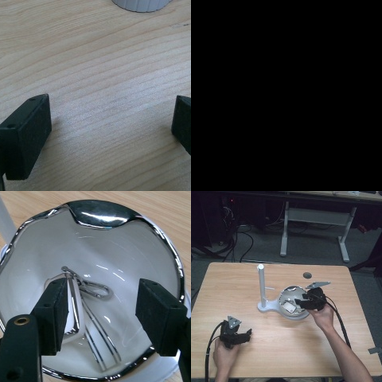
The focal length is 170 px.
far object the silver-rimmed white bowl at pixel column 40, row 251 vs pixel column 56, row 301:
silver-rimmed white bowl at pixel column 40, row 251
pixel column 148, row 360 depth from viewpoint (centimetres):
8.0
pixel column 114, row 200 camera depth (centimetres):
30.3
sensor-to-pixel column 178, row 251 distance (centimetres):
24.2
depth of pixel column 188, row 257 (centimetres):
23.6
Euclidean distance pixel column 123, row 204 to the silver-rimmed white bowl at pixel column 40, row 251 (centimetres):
20.5
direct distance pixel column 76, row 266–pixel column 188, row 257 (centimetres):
15.9
